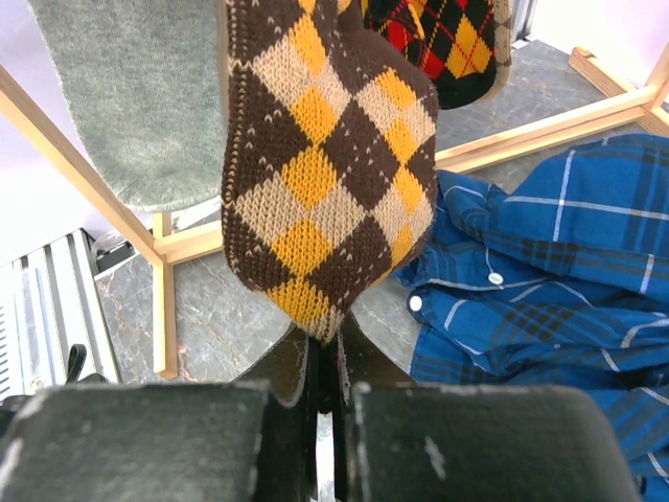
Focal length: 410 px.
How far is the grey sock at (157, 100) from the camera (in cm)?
20.2
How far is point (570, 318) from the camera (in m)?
0.271
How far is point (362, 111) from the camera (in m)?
0.103
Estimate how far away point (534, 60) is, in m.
0.585
